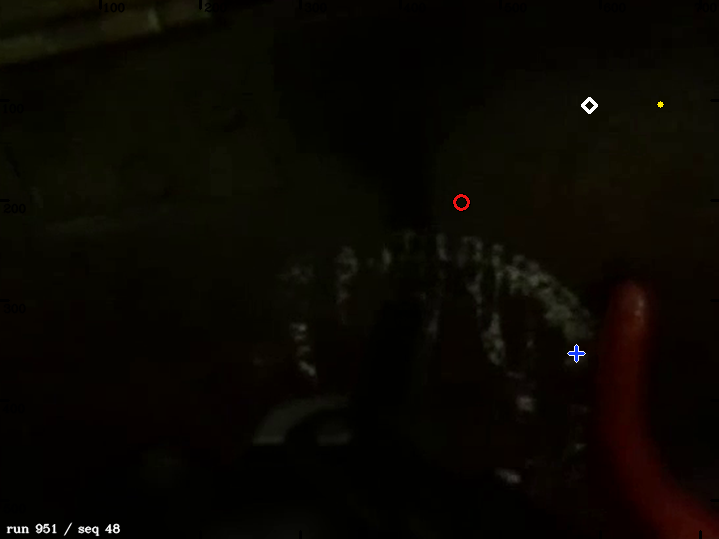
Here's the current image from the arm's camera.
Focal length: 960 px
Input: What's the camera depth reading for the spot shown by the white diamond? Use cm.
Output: 14.5 cm.
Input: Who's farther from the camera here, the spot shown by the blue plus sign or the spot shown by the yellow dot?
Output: The spot shown by the blue plus sign.
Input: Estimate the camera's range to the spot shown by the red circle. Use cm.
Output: 15.8 cm.
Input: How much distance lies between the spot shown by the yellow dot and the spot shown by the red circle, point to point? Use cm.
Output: 3.6 cm.
